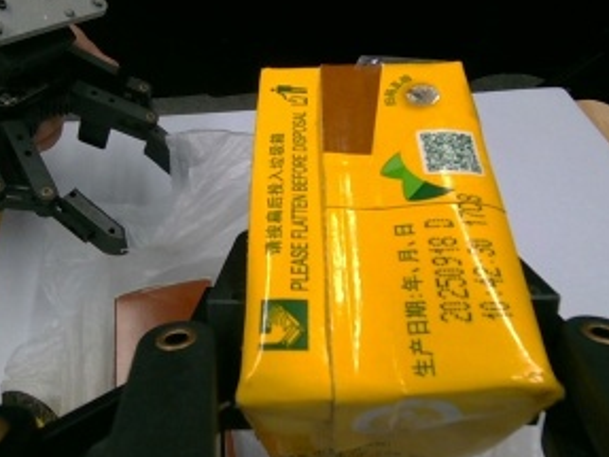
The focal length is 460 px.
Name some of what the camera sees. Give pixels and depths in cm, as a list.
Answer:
- carton (385, 258): 6.3 cm

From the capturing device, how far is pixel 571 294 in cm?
30.8

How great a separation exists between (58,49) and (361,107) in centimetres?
21.2

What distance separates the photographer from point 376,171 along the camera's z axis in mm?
71

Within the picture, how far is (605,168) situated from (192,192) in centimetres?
35.4

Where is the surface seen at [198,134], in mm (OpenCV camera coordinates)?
(-52, -46, 231)

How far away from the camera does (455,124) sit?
7.6 centimetres

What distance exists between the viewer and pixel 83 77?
268 mm

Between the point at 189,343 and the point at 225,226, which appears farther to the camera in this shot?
the point at 225,226

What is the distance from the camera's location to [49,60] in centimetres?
24.3

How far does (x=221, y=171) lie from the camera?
0.226 m

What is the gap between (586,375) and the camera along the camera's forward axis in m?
0.060

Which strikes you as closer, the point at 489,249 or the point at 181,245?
the point at 489,249

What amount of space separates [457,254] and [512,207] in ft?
1.073

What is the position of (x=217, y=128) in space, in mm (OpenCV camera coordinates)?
(-75, -87, 403)

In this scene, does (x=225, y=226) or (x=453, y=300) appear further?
(x=225, y=226)

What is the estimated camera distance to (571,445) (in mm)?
64

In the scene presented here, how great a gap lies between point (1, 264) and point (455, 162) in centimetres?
33.4
